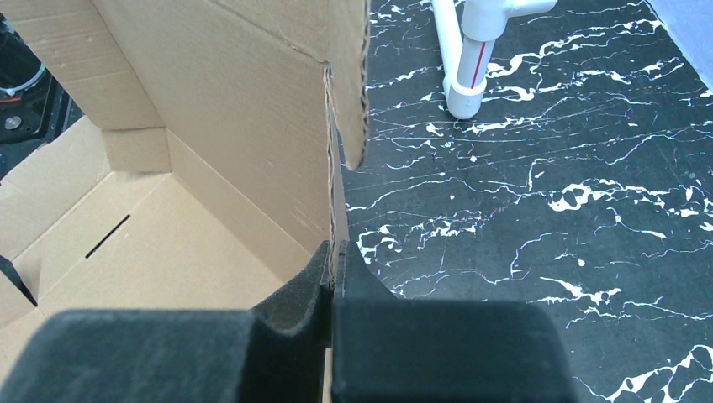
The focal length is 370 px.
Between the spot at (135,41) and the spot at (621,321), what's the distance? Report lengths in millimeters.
424 mm
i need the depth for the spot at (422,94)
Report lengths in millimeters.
411 mm
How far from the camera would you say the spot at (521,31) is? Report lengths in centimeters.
43.2 cm
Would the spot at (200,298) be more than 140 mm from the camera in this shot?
yes
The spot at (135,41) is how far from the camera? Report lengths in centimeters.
23.9 cm
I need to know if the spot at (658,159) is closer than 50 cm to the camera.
yes
